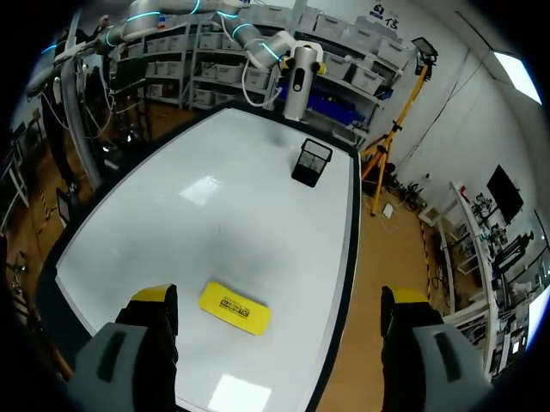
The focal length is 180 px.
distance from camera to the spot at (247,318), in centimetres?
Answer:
It's 23.1 cm away.
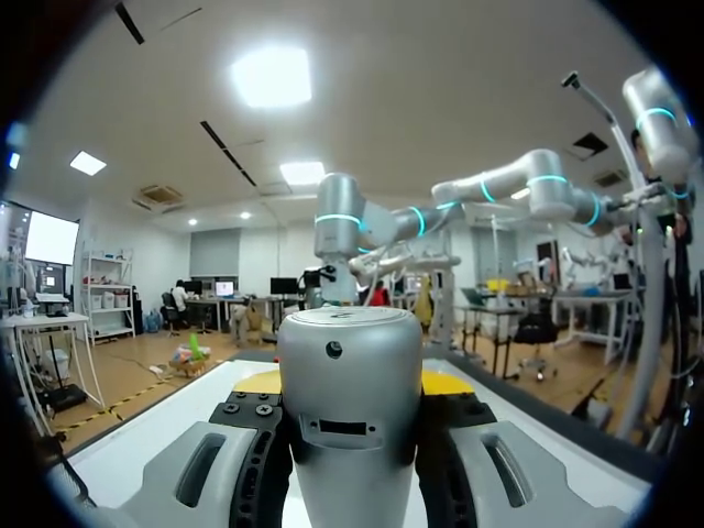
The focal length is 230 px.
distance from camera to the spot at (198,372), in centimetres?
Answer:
It's 195.3 cm away.
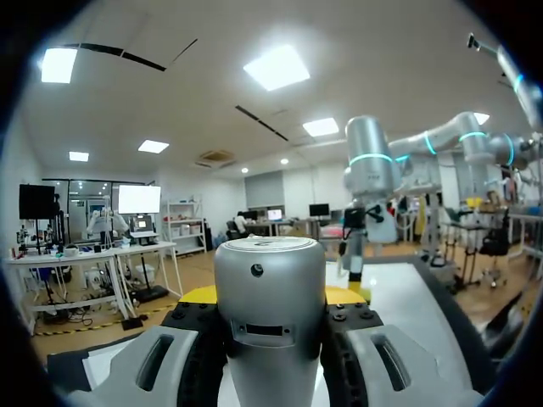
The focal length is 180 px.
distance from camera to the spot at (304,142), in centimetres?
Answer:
It's 391.4 cm away.
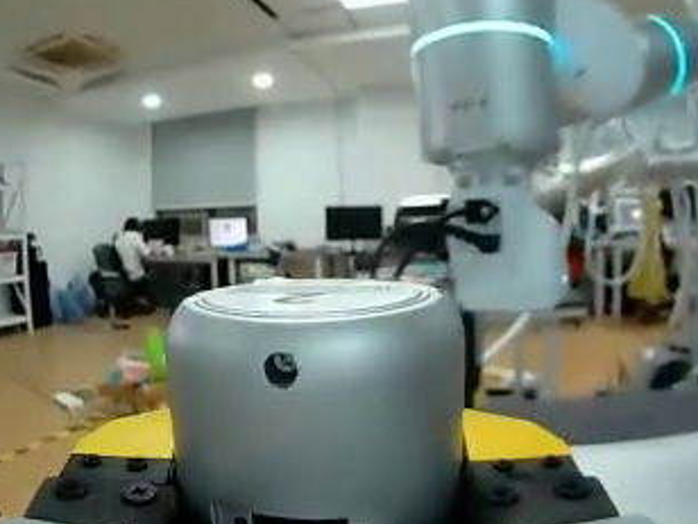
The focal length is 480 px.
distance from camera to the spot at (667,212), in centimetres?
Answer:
It's 392.6 cm away.
